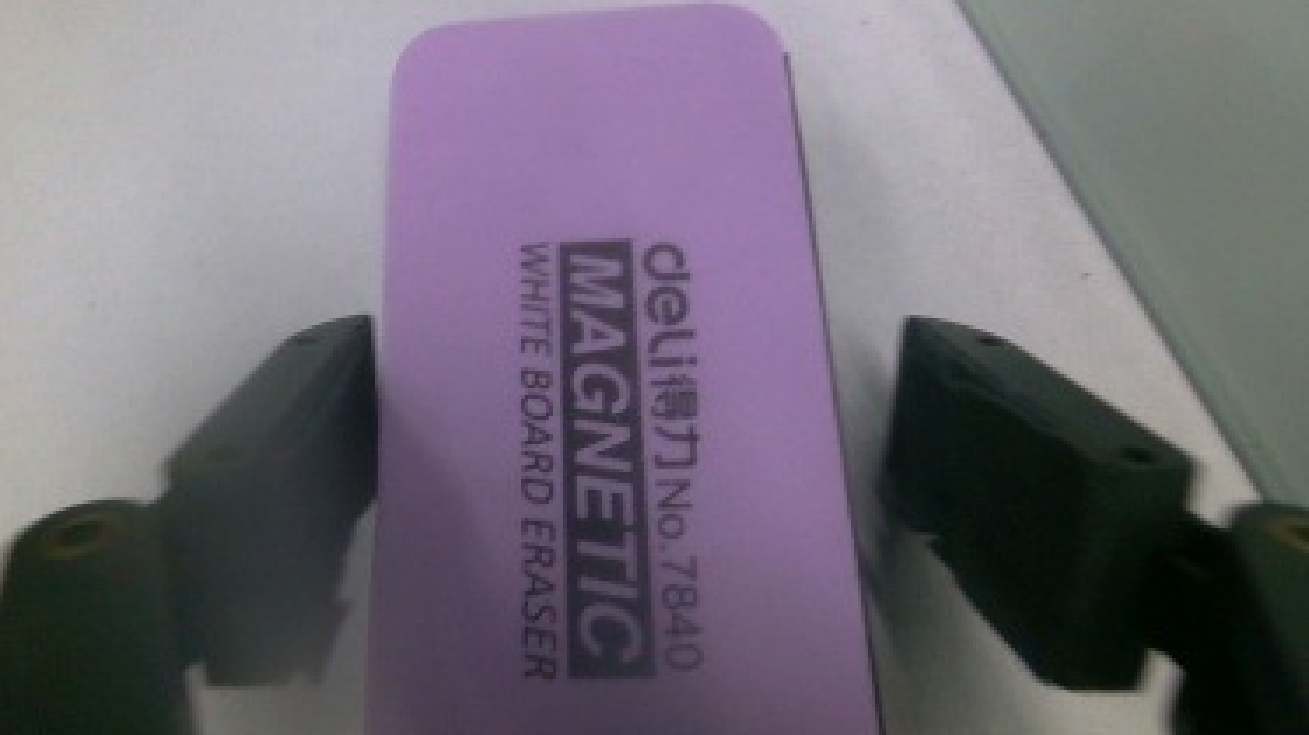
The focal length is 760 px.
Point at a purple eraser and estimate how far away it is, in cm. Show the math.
Position in the image: (614, 589)
Opposite edges: (383, 371), (827, 371)
Size in pixels = 827 − 383 = 444 px
Actual size ≈ 4.3 cm
Distance = focal length × actual size ÷ size in pixels = 760 × 4.3 ÷ 444 = 7.4 cm
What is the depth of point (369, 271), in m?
0.12
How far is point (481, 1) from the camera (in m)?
0.13
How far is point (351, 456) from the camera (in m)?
0.08
